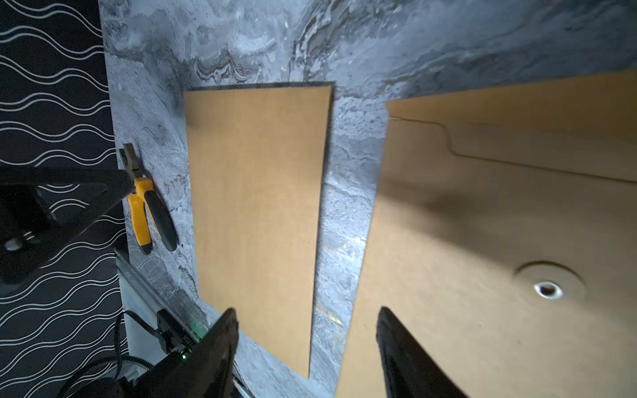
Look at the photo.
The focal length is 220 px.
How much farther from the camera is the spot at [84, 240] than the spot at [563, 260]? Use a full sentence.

From the viewpoint, the spot at [84, 240] is farther than the spot at [563, 260] by approximately 33.8 cm.

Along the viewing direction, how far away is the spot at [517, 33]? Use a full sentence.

Relative to the camera, the spot at [517, 33] sits at a depth of 9.6 cm.

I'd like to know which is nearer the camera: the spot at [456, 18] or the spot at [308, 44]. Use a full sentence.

When the spot at [456, 18] and the spot at [308, 44] are compared by distance to the camera, the closer is the spot at [456, 18].

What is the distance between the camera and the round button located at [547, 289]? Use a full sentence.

The round button located at [547, 289] lies at roughly 10.3 cm from the camera.

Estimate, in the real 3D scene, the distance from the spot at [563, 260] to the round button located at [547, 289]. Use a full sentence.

In the real scene, the spot at [563, 260] and the round button located at [547, 289] are separated by 1.4 cm, point to point.

